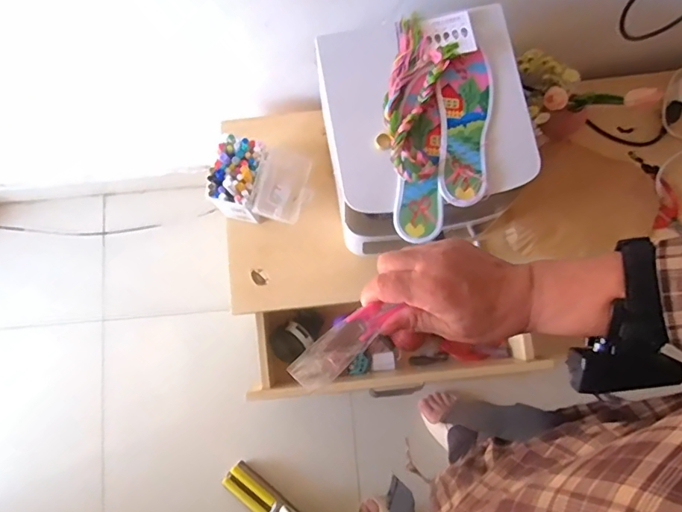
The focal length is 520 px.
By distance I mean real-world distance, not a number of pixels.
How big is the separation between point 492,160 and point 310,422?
0.882 m

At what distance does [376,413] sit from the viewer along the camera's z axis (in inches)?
49.40

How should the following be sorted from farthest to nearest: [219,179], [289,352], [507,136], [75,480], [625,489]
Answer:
1. [75,480]
2. [289,352]
3. [219,179]
4. [507,136]
5. [625,489]

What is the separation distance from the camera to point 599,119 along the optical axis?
2.965ft

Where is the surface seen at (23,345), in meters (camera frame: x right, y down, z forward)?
(-0.856, 0.240, 1.399)

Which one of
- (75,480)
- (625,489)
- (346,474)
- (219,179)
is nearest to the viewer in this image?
(625,489)

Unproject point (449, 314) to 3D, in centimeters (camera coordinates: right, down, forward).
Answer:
(7.5, 4.1, 36.0)

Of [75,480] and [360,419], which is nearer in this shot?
[360,419]

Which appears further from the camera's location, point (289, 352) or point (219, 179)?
point (289, 352)

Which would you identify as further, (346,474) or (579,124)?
(346,474)

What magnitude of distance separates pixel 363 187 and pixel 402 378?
0.463 metres

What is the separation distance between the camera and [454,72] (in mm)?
630

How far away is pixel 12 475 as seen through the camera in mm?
1358

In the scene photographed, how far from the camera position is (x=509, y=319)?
359 millimetres

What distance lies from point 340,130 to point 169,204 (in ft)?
2.660

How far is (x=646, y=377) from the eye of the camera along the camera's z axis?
14.38 inches

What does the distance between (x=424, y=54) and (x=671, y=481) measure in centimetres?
53.6

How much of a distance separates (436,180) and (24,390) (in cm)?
132.6

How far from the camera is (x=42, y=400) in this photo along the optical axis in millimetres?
1413

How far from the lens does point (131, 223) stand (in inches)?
52.80

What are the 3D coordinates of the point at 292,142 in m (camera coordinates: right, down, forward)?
(-0.085, -0.198, 0.904)

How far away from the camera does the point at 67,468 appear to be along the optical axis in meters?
1.396

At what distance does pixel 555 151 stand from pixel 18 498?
151.9 cm
